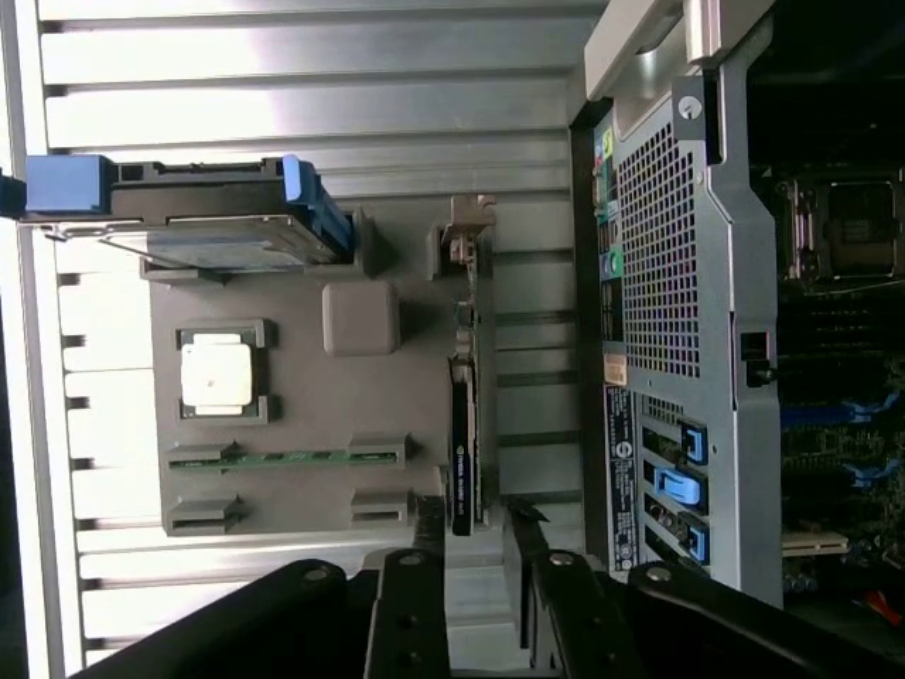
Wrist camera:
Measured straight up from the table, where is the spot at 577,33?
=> approximately 0.0 in
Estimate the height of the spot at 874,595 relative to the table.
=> approximately 1.6 in
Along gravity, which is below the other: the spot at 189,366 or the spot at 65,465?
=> the spot at 65,465
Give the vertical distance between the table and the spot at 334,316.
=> approximately 5.7 in
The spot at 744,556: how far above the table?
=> approximately 6.6 in
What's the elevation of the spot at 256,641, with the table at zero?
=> approximately 11.0 in
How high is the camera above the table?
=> approximately 14.3 in
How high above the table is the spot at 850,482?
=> approximately 0.7 in
